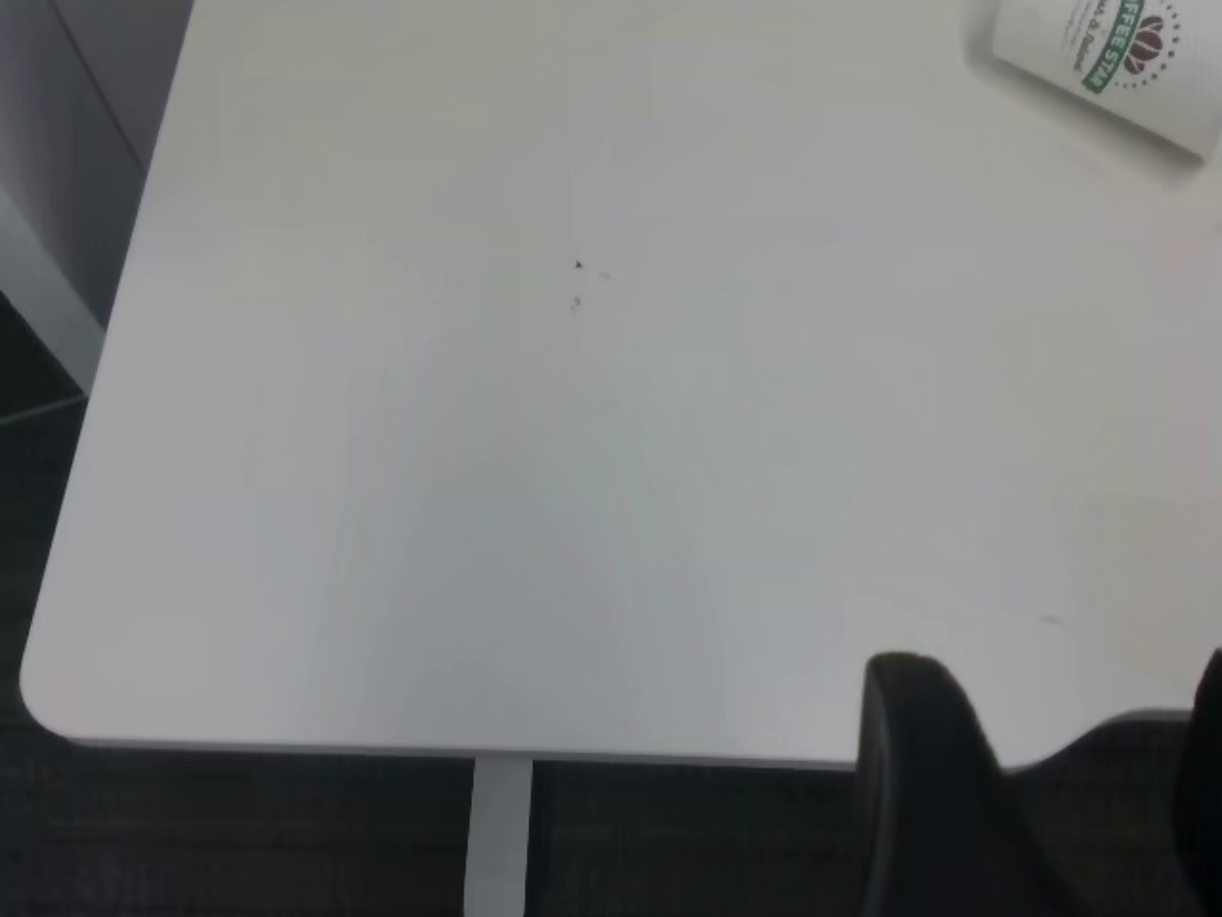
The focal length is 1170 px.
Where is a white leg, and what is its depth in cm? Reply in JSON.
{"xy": [501, 841], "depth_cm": 118.0}
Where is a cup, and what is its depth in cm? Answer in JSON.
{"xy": [1127, 58], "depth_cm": 54.4}
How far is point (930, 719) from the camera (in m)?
0.11
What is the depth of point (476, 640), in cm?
47.9
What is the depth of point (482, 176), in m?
0.58
